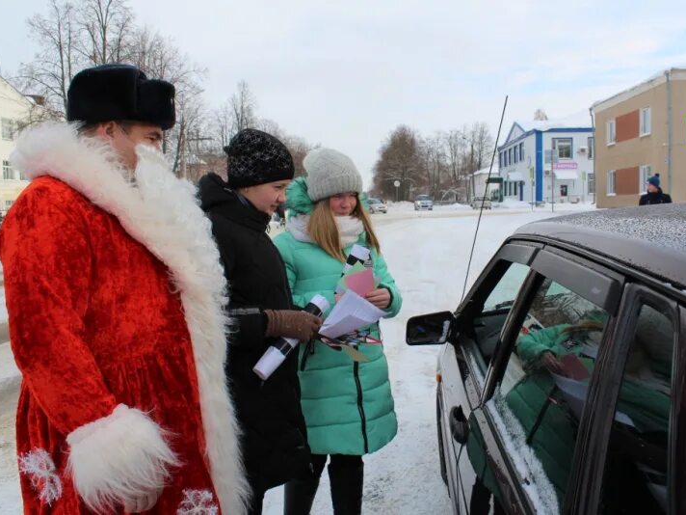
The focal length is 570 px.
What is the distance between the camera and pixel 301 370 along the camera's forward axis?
7.92 feet

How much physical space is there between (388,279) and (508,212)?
37028mm

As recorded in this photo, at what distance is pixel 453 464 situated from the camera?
212 centimetres

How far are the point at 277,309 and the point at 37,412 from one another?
0.91 m

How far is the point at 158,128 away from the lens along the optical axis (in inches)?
64.0

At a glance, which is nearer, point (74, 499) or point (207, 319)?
point (74, 499)

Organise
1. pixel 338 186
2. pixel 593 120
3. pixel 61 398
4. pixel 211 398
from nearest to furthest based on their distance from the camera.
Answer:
pixel 61 398 → pixel 211 398 → pixel 338 186 → pixel 593 120

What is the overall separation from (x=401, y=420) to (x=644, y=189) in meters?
28.6

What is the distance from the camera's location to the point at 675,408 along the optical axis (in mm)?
973

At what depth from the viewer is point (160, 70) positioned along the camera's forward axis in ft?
85.4

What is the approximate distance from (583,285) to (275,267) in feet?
3.69

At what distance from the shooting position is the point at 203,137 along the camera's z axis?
92.7ft

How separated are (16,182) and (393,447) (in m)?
48.8

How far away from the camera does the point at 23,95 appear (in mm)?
25164

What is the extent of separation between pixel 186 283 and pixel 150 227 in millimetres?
171

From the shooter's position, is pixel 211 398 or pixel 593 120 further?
pixel 593 120

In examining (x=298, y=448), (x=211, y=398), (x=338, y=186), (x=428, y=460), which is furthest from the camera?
(x=428, y=460)

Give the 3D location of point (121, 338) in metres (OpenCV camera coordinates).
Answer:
(-0.52, 0.19, 1.36)

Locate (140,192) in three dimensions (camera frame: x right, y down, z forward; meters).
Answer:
(-0.53, -0.17, 1.50)

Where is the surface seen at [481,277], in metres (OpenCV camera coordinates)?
(0.62, 0.09, 2.57)

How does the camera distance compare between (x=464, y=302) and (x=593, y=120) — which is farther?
(x=593, y=120)

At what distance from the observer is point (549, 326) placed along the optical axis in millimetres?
1791

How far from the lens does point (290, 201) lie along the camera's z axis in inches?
106
